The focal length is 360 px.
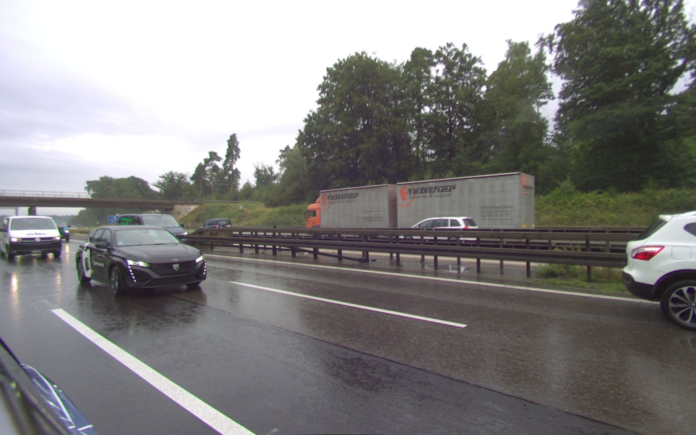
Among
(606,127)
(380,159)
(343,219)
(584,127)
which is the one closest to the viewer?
(343,219)

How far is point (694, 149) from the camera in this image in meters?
36.1

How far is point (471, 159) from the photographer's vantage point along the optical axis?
50589mm

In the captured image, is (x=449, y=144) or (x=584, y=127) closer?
(x=584, y=127)

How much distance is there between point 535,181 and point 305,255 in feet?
43.1

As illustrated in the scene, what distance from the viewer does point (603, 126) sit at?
33843 millimetres

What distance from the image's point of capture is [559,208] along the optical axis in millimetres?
18891

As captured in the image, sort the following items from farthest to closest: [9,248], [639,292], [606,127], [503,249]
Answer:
[606,127] > [9,248] > [503,249] > [639,292]

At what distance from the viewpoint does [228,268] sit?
1180 cm

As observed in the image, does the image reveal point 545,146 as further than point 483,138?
No

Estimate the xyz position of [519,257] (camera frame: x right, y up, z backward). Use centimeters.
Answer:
(443, -101, -907)

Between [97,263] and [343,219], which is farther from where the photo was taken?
[343,219]

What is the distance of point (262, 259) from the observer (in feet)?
47.7

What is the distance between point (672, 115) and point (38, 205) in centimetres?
8972

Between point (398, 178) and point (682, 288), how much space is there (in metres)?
50.2

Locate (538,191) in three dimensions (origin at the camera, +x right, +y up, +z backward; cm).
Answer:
(1058, 129, -1955)

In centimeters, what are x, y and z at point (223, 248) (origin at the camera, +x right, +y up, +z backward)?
(-669, -179, -2039)

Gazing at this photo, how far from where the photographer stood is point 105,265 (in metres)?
7.90

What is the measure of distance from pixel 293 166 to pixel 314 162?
13.2 metres

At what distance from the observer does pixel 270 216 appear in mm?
60082

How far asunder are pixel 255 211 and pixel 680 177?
58.0 metres

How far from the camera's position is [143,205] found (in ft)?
256

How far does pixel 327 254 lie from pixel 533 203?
11.9m
